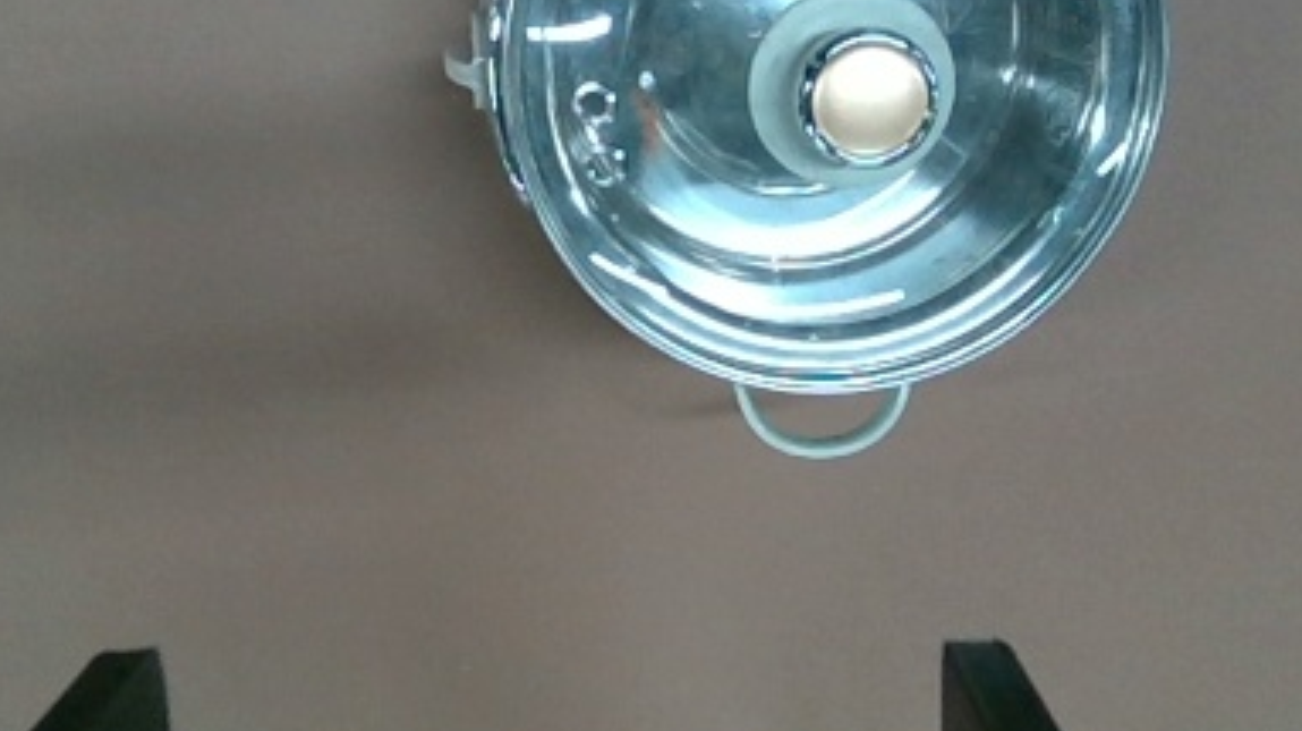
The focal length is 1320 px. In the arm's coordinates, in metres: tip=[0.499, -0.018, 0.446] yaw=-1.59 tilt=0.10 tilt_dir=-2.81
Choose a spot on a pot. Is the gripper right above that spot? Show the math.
Pot: at (814, 66)
Spot straight below the gripper: (576, 167)
Offset right in the picture ≈ 0.078 m
Offset up in the picture ≈ 0.043 m
Picture right, in the arm's axes = (cos(yaw), sin(yaw)) = (cos(-1.59), sin(-1.59)) = (-0.019, -1.000)
Picture up, in the arm's axes = (-sin(yaw), cos(yaw)) = (1.000, -0.019)
Move = offset right * picture right + offset up * picture up = 0.078 * (-0.019, -1.000) + 0.043 * (1.000, -0.019) = (0.042, -0.079) m
Goal = tip + move = (0.499, -0.018) + (0.042, -0.079) = (0.541, -0.097) m
Length of the move = sqrt(0.042^2 + (-0.079)^2) = 0.089 m
Lined up (within 0.02 m)? 0.089 >= 0.02, so no
